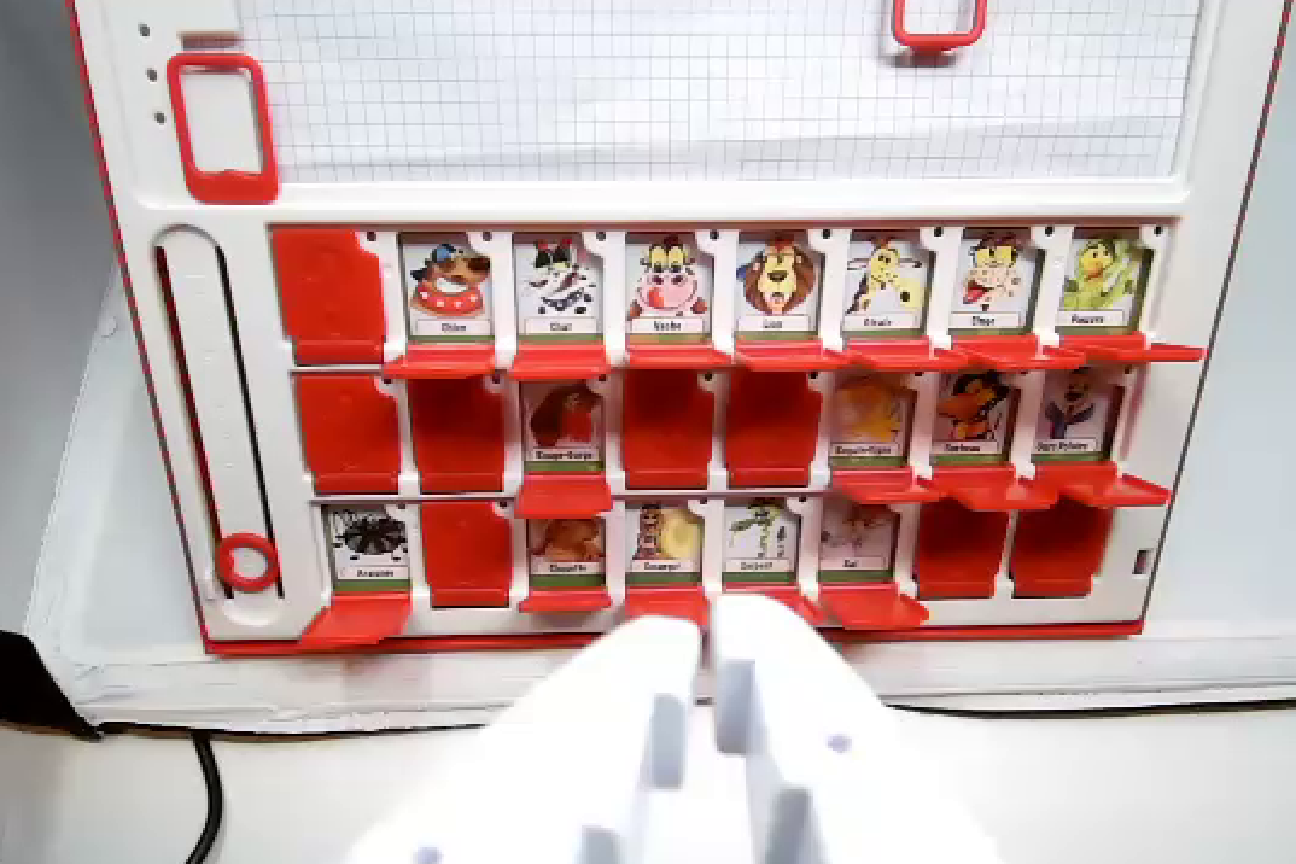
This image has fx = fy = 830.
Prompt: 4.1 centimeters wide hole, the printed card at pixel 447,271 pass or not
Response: yes

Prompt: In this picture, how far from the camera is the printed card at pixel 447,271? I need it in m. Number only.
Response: 0.244

